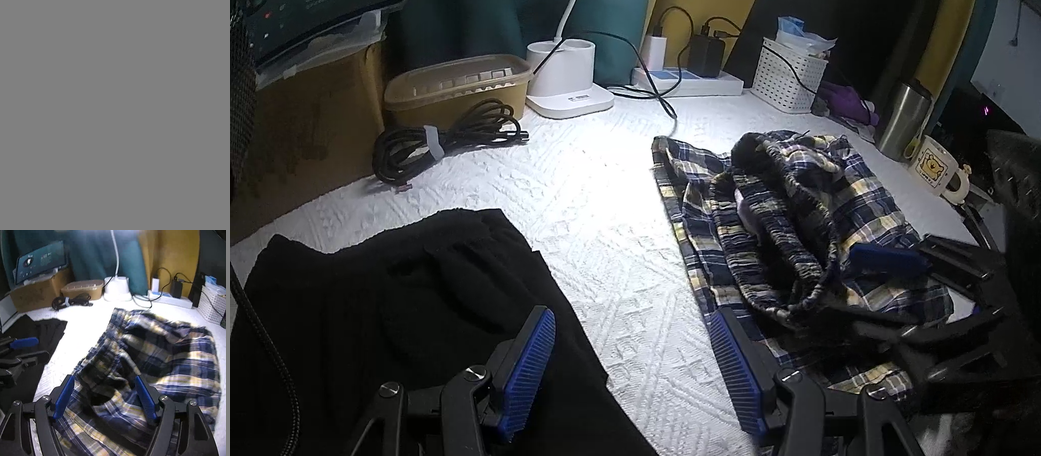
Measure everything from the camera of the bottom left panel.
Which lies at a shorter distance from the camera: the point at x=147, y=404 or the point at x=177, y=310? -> the point at x=147, y=404
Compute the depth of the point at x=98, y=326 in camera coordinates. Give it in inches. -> 10.3 inches
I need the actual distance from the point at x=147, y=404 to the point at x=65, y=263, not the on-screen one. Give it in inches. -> 18.4 inches
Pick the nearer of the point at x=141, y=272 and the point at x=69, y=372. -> the point at x=69, y=372
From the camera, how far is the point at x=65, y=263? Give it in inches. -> 11.5 inches
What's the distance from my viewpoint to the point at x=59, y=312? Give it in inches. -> 12.7 inches
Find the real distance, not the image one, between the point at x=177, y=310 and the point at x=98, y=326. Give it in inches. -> 11.1 inches
